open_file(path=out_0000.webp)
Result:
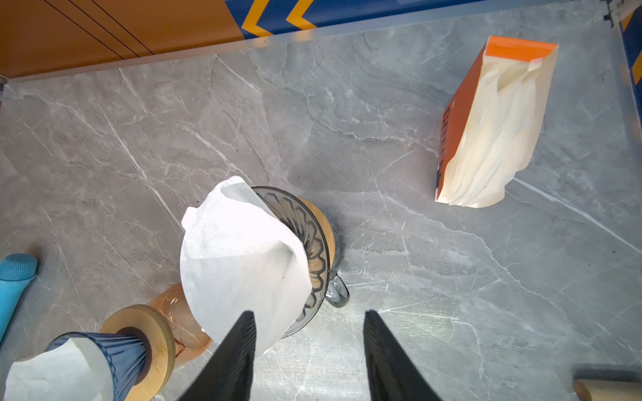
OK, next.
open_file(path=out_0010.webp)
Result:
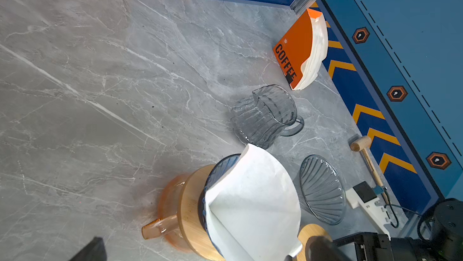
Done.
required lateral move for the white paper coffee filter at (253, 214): Right
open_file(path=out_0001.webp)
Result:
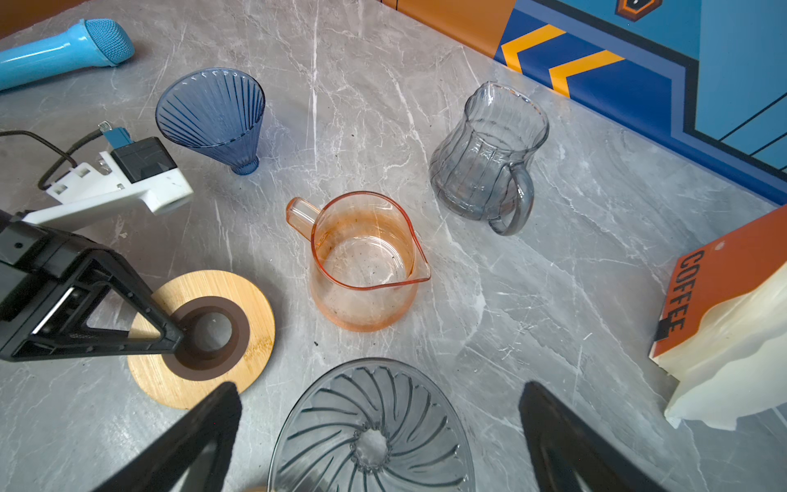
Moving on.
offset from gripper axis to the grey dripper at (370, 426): Left: 8 mm / down: 130 mm
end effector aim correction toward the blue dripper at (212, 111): Left: 171 mm / up: 68 mm
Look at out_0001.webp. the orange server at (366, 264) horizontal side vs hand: Left
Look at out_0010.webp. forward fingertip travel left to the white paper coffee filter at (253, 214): 104 mm
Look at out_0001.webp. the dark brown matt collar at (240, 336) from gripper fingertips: 181 mm
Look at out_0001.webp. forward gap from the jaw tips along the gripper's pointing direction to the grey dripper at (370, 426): 68 mm
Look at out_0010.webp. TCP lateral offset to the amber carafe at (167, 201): Left: 58 mm
